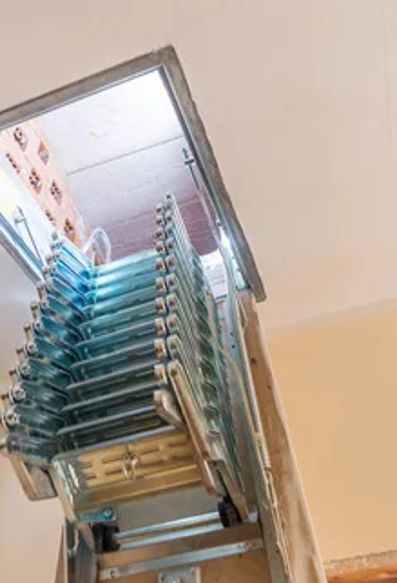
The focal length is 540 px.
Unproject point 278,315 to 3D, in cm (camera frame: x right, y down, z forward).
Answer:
(25, 7, 178)

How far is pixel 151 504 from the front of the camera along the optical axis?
1.15 meters

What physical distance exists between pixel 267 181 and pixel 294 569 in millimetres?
824

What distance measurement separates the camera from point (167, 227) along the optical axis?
3.87 ft

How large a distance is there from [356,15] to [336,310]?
0.96 meters

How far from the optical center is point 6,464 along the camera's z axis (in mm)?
1833

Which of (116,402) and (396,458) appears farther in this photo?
(396,458)

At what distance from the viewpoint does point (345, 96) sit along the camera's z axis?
1.20 meters

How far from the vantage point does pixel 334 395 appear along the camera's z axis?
1652mm

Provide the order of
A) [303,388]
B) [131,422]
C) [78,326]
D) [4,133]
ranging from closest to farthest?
[131,422] → [78,326] → [4,133] → [303,388]

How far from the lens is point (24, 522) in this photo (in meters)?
1.65

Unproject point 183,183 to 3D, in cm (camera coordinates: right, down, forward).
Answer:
(-5, -35, 170)

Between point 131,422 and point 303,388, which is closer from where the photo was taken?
point 131,422

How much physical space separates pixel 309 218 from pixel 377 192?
189 millimetres

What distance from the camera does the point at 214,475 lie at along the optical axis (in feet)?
3.18

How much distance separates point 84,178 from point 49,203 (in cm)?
17

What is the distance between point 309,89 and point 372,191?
374 millimetres

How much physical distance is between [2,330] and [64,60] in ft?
3.13

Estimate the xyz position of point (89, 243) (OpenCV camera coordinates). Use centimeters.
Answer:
(-32, -14, 156)

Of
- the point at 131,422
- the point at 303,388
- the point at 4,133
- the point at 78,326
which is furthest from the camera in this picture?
the point at 303,388

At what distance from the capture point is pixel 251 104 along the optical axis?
46.9 inches

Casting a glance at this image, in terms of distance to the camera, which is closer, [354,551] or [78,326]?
[78,326]

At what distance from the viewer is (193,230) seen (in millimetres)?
1825
